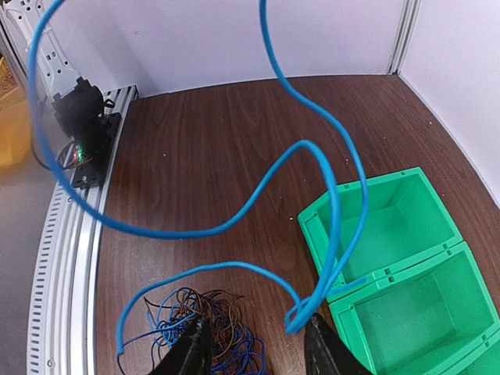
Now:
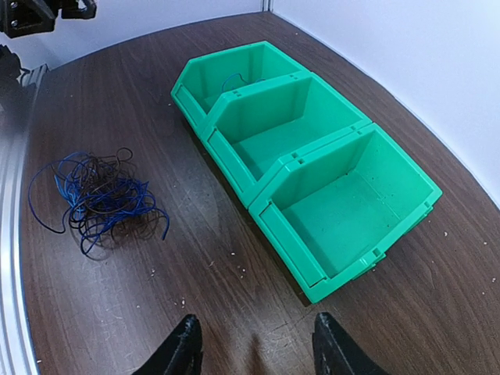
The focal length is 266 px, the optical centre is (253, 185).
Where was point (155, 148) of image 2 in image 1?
[269, 286]
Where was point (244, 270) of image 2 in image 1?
out of view
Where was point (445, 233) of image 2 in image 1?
out of view
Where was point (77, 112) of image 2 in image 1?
[171, 186]
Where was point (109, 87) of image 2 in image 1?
[214, 159]
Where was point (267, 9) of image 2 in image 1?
[395, 71]
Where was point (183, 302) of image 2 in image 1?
out of view
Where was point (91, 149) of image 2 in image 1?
[188, 258]
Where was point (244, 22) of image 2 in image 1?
[375, 90]
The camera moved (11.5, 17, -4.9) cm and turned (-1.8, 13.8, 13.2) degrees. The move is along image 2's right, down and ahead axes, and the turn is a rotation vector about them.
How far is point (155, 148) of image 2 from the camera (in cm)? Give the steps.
Same point in image 1: (269, 286)
Lens distortion: too large to triangulate
Depth by eye ≈ 36.4 cm
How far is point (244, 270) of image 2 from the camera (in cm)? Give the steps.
Same point in image 1: out of view, so can't triangulate
Depth by eye ≈ 27.2 cm
